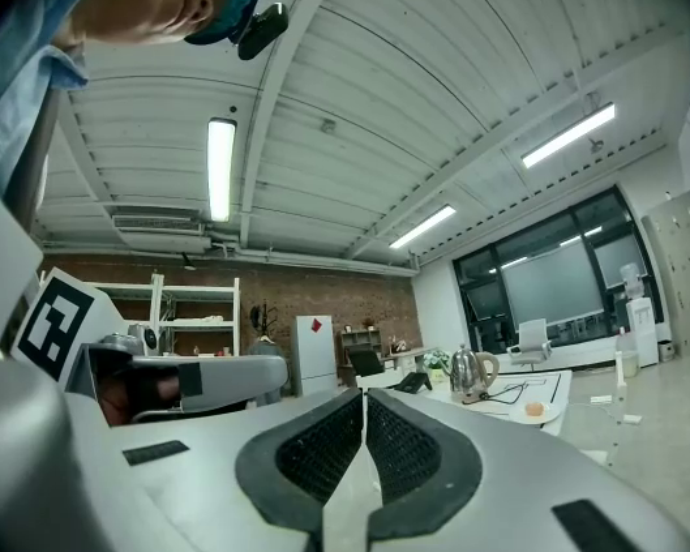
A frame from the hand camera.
[INFO] pixel (405, 363)-pixel (468, 138) closer to camera: pixel (468, 138)
[INFO] Euclidean pixel (523, 304)–pixel (511, 383): 3.24 meters
[INFO] range to pixel (433, 155): 1.89 meters
[INFO] nearest to cam (pixel (511, 383)|pixel (211, 325)): pixel (511, 383)
[INFO] pixel (518, 303) camera depth: 2.78 meters
[INFO] pixel (523, 304) depth from viewpoint: 2.70 meters
